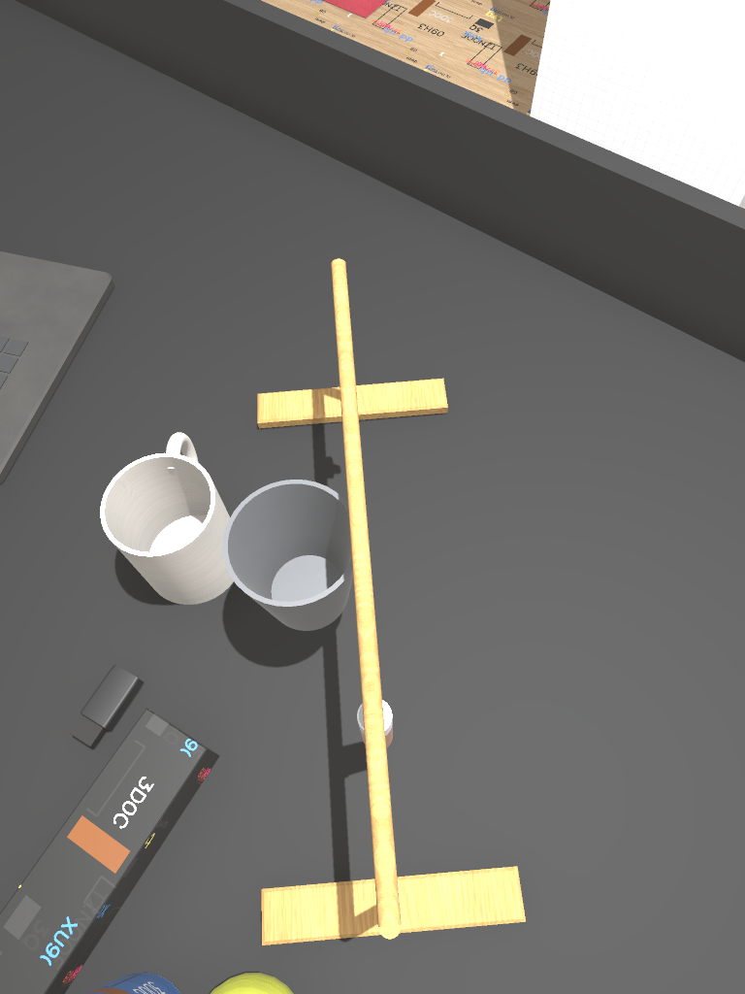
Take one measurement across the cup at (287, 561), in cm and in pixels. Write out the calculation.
True span ≈ 9.7 cm
Opposite edges: (282, 481), (292, 628)
Apparent span = √((292 − 282)² + (628 − 481)²) = 147 px
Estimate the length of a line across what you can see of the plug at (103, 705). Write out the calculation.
True span ≈ 2.5 cm
Opposite edges: (91, 697), (121, 717)
Apparent span = √((121 − 91)² + (717 − 697)²) = 36 px
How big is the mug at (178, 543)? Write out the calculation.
True span ≈ 11.7 cm
Opposite edges: (134, 461), (209, 600)
Apparent span = √((209 − 134)² + (600 − 461)²) = 158 px
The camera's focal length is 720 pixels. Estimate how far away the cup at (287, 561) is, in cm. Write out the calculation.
Distance = focal length × true span / apparent span = 720 × 9.7 / 147 = 47.5 cm
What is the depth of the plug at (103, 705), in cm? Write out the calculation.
Distance = focal length × true span / apparent span = 720 × 2.5 / 36 = 50.0 cm
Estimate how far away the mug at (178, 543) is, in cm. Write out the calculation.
Distance = focal length × true span / apparent span = 720 × 11.7 / 158 = 53.3 cm
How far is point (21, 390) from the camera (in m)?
0.623
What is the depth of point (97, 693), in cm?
50.1
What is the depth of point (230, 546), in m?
0.427
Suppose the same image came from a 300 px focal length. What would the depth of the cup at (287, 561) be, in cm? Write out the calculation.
Distance = focal length × true span / apparent span = 300 × 9.7 / 147 = 19.8 cm
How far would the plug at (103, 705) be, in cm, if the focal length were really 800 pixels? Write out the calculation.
Distance = focal length × true span / apparent span = 800 × 2.5 / 36 = 55.6 cm
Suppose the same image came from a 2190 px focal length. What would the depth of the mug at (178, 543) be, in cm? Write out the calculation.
Distance = focal length × true span / apparent span = 2190 × 11.7 / 158 = 162.2 cm
